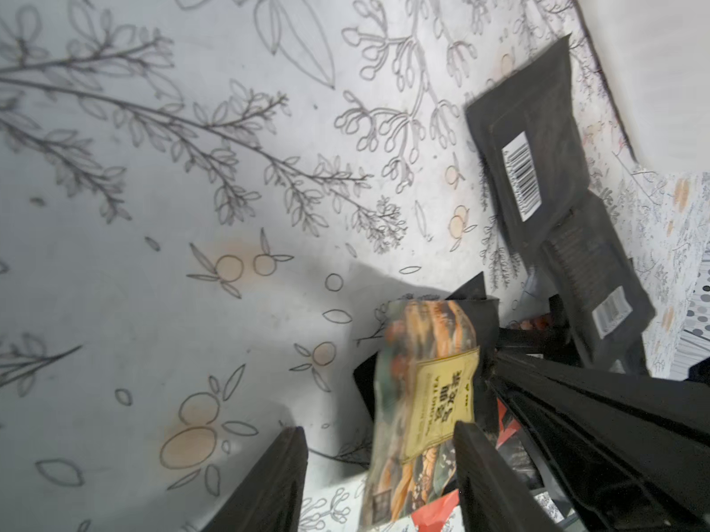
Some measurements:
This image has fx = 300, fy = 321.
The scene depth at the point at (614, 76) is 0.167 m.
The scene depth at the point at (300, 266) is 0.091 m.
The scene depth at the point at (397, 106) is 0.101 m.
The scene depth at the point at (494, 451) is 0.074 m.
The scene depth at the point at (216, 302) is 0.081 m.
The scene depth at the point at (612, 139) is 0.199 m.
